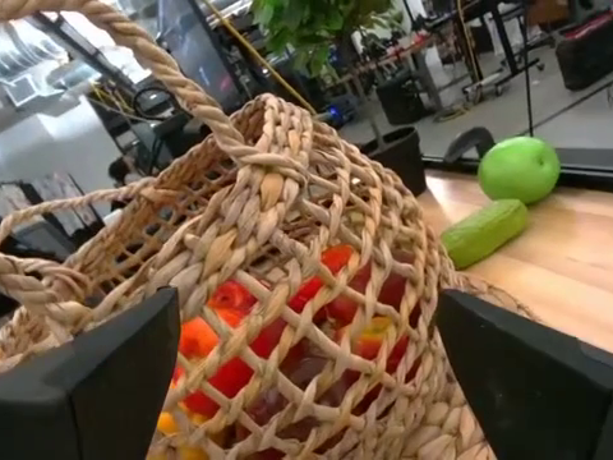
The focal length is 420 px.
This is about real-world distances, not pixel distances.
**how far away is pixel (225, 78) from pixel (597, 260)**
approximately 96.5 centimeters

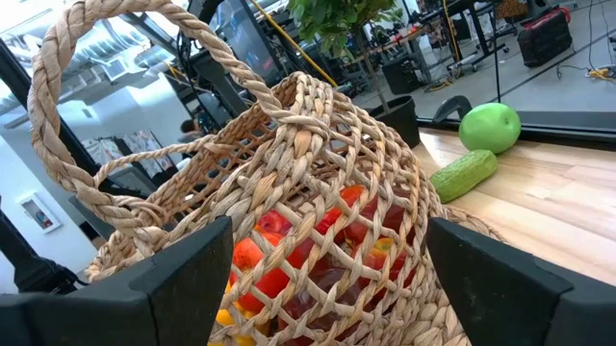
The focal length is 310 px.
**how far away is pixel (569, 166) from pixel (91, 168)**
approximately 83.9 centimeters

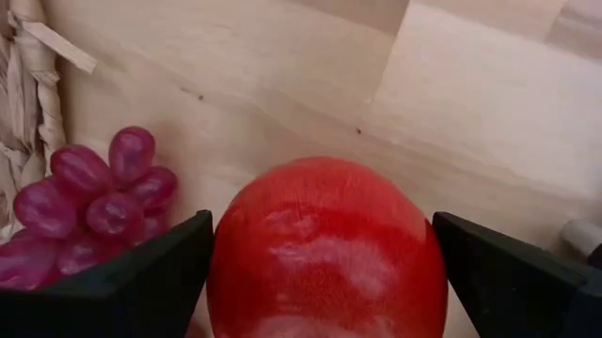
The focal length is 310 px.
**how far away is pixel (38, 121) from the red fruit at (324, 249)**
approximately 13.5 centimeters

